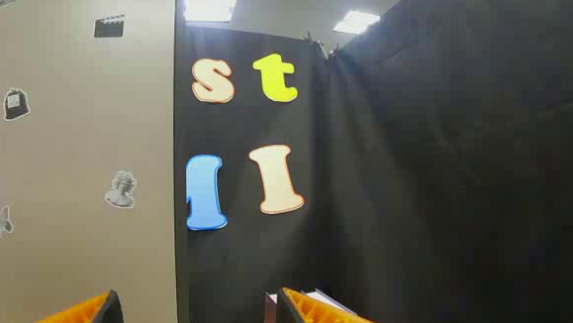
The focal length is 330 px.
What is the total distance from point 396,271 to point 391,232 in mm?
125

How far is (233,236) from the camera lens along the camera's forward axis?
4.053ft

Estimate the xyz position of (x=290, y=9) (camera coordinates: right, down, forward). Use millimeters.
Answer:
(136, -1805, 3045)

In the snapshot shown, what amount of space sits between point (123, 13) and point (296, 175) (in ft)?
3.102

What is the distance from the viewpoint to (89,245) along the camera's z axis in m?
0.328

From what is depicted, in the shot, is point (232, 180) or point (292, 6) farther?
point (292, 6)

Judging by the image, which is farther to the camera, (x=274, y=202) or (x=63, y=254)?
(x=274, y=202)

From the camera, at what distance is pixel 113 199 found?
0.346 m

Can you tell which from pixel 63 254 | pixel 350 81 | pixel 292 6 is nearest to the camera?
pixel 63 254

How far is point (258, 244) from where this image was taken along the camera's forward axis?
1247mm

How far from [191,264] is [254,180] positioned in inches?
18.49

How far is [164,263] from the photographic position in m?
0.364

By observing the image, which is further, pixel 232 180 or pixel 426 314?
pixel 232 180

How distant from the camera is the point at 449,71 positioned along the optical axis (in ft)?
2.485

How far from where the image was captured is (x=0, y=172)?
0.284 meters

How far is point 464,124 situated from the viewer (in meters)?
0.722

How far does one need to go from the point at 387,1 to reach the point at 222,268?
3.230 m

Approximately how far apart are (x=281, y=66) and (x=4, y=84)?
125.3 cm

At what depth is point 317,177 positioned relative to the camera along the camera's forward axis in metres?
1.142

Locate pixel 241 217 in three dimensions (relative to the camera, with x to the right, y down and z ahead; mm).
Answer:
(-175, 259, 1273)

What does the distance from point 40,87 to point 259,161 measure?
103.7cm

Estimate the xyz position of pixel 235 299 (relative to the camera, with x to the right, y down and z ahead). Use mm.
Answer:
(-176, 635, 1170)

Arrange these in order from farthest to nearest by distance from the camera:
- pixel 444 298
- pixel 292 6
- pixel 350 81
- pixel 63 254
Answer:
pixel 292 6 > pixel 350 81 > pixel 444 298 > pixel 63 254
